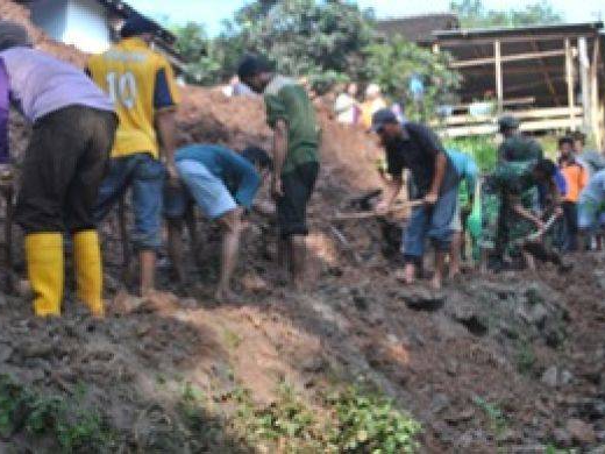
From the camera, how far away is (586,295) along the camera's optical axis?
1086 centimetres

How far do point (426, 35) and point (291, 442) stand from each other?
26.5 meters

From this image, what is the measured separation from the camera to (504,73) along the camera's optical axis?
27384 mm

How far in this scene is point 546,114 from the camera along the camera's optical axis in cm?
2506

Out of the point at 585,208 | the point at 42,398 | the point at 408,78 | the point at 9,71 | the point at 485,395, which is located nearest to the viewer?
the point at 42,398

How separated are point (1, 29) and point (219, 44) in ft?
60.0

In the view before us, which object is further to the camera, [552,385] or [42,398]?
[552,385]

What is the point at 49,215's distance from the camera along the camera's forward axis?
605cm

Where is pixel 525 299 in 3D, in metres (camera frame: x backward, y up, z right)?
(-9.91, -0.63, 1.92)

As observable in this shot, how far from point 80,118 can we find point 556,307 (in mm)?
5517

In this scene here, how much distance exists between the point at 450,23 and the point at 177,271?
2534 centimetres

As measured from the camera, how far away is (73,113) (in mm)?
6140

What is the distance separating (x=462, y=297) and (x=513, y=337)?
51 centimetres

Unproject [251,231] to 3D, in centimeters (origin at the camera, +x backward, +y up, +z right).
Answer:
(-1034, -4, -46)

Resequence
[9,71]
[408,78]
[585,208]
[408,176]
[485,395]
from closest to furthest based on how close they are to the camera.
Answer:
[9,71], [485,395], [408,176], [585,208], [408,78]

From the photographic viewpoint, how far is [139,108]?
23.2 ft

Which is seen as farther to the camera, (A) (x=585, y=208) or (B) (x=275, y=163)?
(A) (x=585, y=208)

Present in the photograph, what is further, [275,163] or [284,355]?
[275,163]

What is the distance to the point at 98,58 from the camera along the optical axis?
721 cm

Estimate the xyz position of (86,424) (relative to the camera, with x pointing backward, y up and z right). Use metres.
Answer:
(-4.63, -0.80, -0.88)

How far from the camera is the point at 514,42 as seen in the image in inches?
1006

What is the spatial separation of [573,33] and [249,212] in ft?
52.7

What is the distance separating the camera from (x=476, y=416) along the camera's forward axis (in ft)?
23.3
